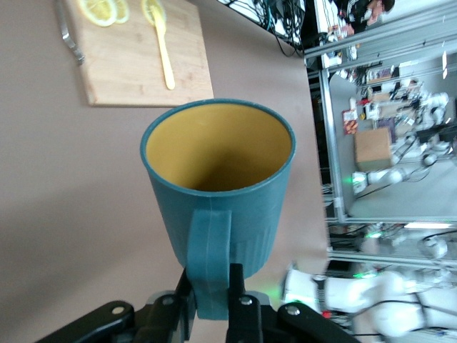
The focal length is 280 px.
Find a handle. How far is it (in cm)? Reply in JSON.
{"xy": [208, 243], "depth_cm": 11.2}
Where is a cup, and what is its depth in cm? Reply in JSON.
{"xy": [218, 155], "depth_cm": 18.5}
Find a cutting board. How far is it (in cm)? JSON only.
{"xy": [121, 68], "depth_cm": 46.6}
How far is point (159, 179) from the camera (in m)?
0.12
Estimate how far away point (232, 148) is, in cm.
18.4
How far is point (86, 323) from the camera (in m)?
0.10
